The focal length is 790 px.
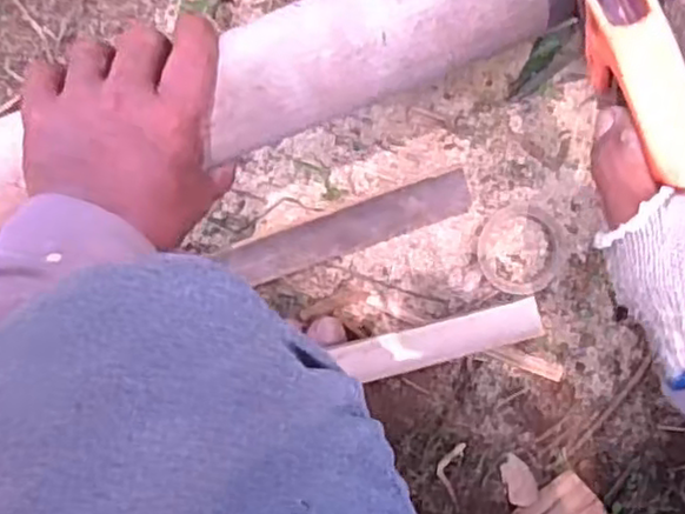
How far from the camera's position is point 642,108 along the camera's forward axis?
0.336 meters

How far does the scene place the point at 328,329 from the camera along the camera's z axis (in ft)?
1.980

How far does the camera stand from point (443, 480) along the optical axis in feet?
1.973

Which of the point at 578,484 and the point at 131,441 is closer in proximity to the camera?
the point at 131,441

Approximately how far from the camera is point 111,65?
463mm

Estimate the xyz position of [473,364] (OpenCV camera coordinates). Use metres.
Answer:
(0.105, 0.085, 0.612)

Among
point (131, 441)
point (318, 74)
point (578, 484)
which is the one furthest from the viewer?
point (578, 484)

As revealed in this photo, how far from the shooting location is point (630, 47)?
1.133ft

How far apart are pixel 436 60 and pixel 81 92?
0.620ft

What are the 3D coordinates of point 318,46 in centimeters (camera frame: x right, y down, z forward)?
(-0.9, -11.3, 45.7)

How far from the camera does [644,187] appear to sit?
0.330 metres

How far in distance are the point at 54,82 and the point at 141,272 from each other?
0.242 meters

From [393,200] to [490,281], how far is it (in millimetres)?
103

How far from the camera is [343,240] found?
596 mm

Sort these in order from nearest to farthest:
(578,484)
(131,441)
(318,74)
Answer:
(131,441)
(318,74)
(578,484)

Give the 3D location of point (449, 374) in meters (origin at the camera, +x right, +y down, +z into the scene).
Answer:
(0.085, 0.093, 0.611)

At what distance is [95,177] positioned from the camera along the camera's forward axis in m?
0.448

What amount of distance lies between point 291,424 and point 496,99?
44.7 cm

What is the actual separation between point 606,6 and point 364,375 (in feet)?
1.069

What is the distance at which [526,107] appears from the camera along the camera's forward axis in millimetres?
617

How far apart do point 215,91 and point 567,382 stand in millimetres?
338
